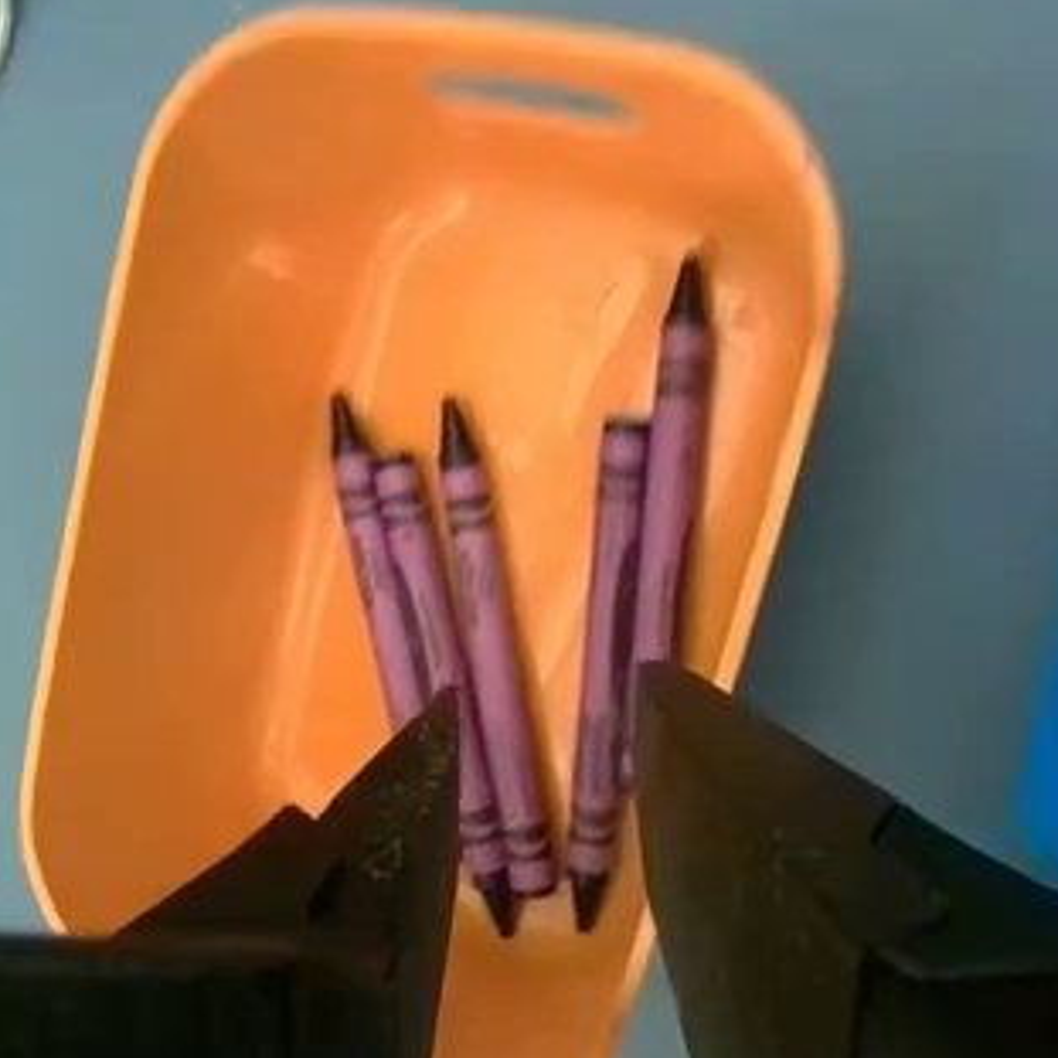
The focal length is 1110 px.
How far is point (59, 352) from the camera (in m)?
0.26
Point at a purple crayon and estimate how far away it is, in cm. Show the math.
Pixel: (467, 501)
Opposite edges: (448, 399), (534, 895)
Span in the image = sqrt((534 - 448)**2 + (895 - 399)**2) = 503 px
True span ~ 9.1 cm
Depth = focal length * true span / span in the image = 1110 * 9.1 / 503 = 20.1 cm
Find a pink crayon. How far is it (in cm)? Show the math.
Pixel: (614, 576)
Opposite edges: (587, 930), (624, 418)
Span in the image = sqrt((624 - 587)**2 + (930 - 418)**2) = 513 px
True span ~ 9.0 cm
Depth = focal length * true span / span in the image = 1110 * 9.0 / 513 = 19.5 cm
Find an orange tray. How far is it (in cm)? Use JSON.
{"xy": [440, 178], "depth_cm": 19.4}
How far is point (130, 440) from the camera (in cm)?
17.9
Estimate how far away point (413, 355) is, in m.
0.21
